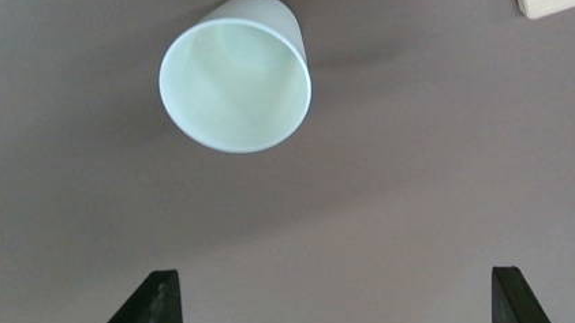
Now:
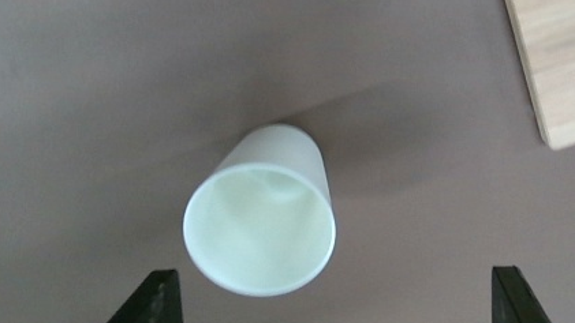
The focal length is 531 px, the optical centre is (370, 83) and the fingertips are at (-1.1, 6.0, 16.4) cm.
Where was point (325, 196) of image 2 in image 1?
[301, 55]
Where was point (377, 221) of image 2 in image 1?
[355, 92]
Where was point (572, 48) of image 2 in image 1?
out of view
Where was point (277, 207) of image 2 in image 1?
[256, 75]
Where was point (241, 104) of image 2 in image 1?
out of view
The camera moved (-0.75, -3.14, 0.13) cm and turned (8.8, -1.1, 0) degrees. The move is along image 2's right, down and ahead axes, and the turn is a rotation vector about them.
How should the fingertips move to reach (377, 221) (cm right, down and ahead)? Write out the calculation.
In image 1: (355, 92)
Lens distortion: small
Corrected for the turn = (355, 92) rotated by (-8.8, 1.1, 0) degrees = (365, 174)
Shift in y = 174 - 221 = -47 px
Pixels from centre = 174 - 83 = 91 px
Depth = (focal length * move down - pixels from centre * move ahead) / shift = (531 * (-3.14) - 91 * 0.13) / (-47) = (-1667.34 - 11.83) / (-47) = -1679.17 / (-47) = 35.7 cm
Right of the camera = (x - centre x) * depth / focal length = (377 - 370) * 35.7 / 531 = 0.5 cm
Down from the camera = (y - centre y) * depth / focal length = (221 - 83) * 35.7 / 531 = 9.3 cm
Offset = (right, down, depth) - fingertips = (0.5, 9.3, 35.7) - (-1.1, 6.0, 16.4) = (1.6, 3.3, 19.3) cm
Would the fingertips close on that exact spot? no
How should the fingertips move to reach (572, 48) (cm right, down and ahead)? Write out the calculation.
In image 1: out of view, so can't triangulate
Depth by eye ~ 31.5 cm
Right of the camera = (x - centre x) * depth / focal length = (572 - 370) * 31.5 / 531 = 12.0 cm
Down from the camera = (y - centre y) * depth / focal length = (48 - 83) * 31.5 / 531 = -2.1 cm
Offset = (right, down, depth) - fingertips = (12.0, -2.1, 31.5) - (-1.1, 6.0, 16.4) = (13.1, -8.1, 15.1) cm
Would the fingertips close on that exact spot? no
